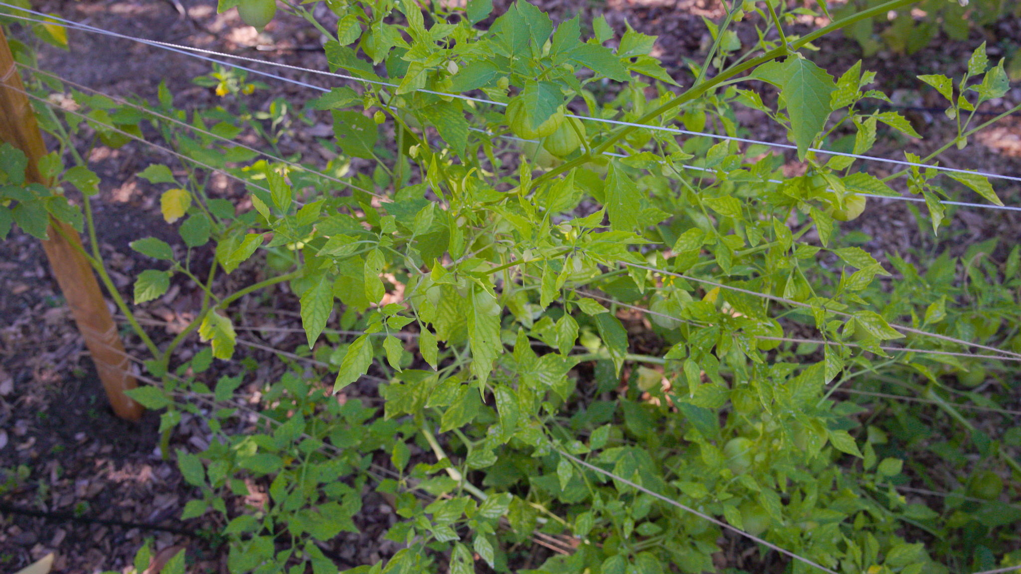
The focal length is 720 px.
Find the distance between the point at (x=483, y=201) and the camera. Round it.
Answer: 0.71 m.
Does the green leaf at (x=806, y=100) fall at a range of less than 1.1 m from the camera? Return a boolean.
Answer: true
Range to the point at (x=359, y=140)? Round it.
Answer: 0.84 m.
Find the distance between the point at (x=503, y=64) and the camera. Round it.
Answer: 0.66 m, roughly.
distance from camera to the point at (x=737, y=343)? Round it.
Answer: Maybe 0.81 m.
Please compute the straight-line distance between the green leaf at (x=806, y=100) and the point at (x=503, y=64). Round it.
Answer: Just about 0.27 m.
